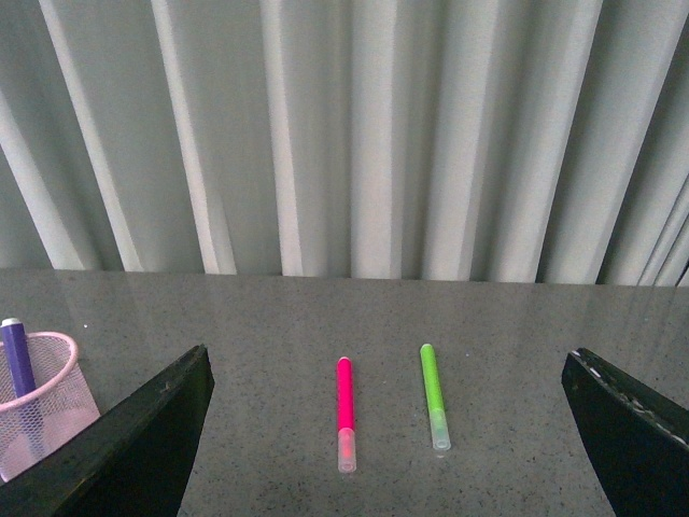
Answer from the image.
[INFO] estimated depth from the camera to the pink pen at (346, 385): 44.2 cm
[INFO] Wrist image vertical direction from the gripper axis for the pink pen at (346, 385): Down
